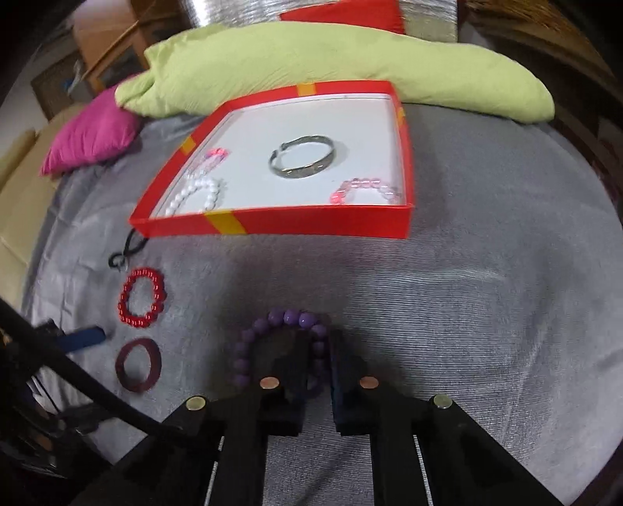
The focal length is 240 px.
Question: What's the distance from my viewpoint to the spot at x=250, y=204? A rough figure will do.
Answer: 0.19 metres

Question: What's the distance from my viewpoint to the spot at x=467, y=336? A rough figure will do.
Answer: 0.11 metres

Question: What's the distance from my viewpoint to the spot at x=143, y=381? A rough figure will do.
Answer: 0.13 metres

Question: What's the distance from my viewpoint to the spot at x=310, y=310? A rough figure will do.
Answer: 0.14 metres

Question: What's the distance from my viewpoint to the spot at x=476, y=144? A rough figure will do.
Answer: 0.20 metres

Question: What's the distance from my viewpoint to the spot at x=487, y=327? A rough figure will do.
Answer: 0.11 metres

